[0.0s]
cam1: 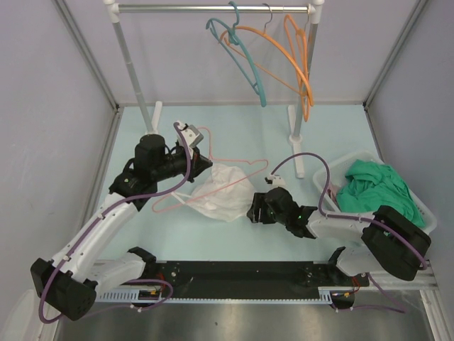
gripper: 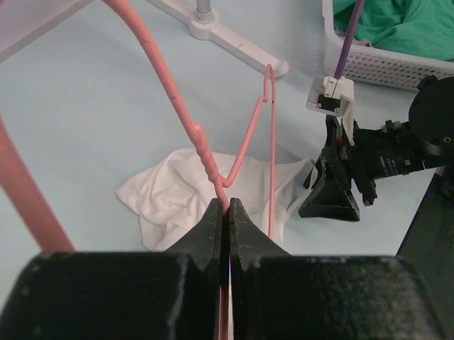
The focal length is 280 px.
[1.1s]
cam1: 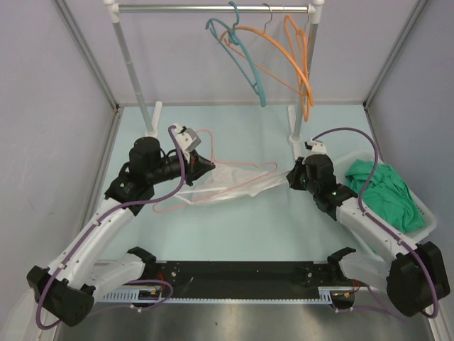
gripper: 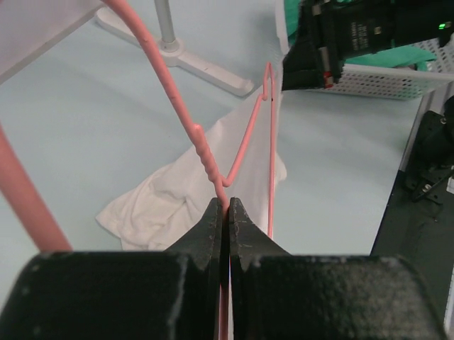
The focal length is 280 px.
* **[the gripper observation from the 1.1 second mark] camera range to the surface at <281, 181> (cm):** 46.6
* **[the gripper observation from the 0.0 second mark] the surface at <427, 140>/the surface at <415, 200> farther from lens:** surface at <415, 200>
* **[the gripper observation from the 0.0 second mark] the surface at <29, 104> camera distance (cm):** 44.5
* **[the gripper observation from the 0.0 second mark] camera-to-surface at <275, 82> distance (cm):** 50.2
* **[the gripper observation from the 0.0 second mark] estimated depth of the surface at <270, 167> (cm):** 43.4
